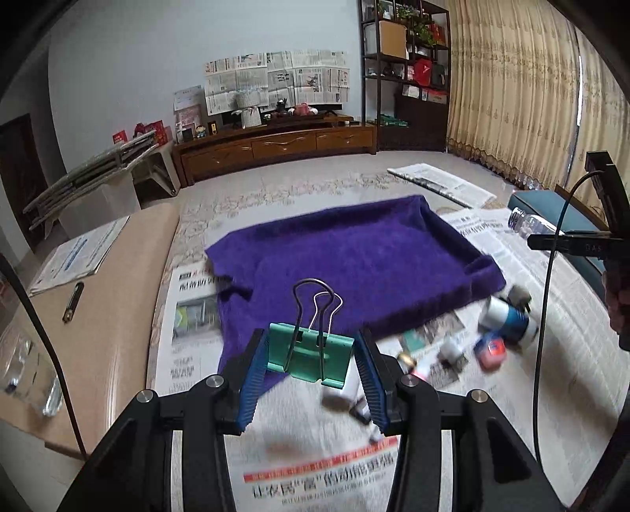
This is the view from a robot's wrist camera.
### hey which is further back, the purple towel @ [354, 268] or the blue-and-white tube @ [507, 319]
Looks like the purple towel.

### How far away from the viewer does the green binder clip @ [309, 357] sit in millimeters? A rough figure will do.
Looks like 112 millimetres.

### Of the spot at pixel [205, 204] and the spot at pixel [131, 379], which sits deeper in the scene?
The spot at pixel [205, 204] is the farther one.

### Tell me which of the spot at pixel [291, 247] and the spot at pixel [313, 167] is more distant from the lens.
The spot at pixel [313, 167] is the farther one.

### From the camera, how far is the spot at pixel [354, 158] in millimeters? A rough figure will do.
2013 millimetres or so.

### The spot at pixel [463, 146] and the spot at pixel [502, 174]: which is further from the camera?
The spot at pixel [463, 146] is further away.

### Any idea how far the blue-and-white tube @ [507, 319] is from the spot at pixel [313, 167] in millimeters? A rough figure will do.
Somewhere around 1891 millimetres.

